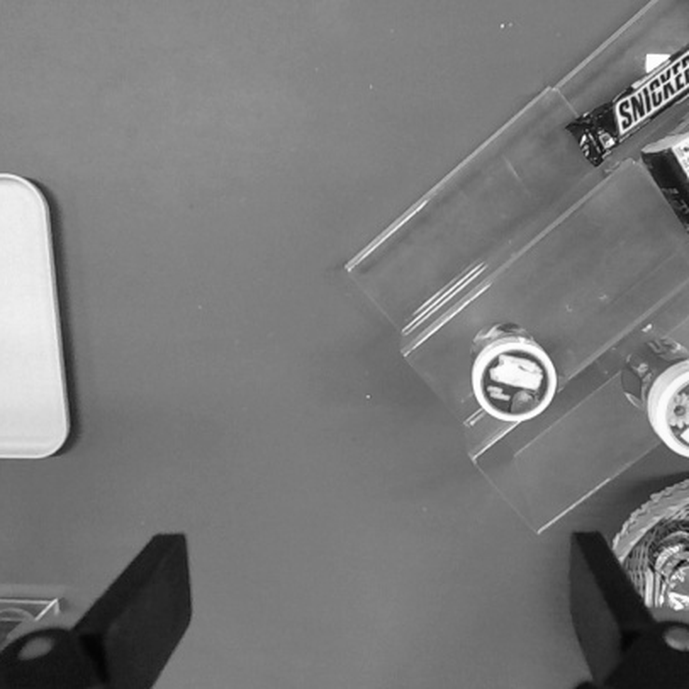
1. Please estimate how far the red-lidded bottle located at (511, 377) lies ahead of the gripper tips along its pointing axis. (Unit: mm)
269 millimeters
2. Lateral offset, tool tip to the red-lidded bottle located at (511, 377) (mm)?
65 millimeters to the right
